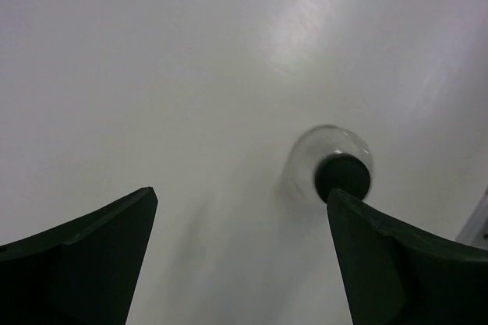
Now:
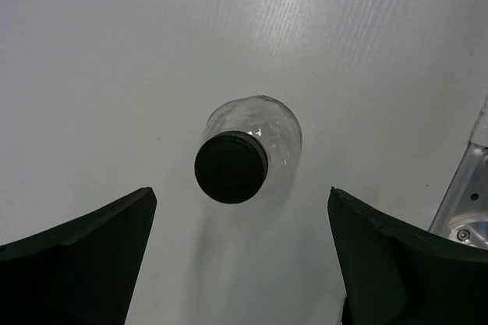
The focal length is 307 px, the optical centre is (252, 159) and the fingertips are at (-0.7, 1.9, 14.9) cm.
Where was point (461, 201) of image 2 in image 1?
[475, 239]
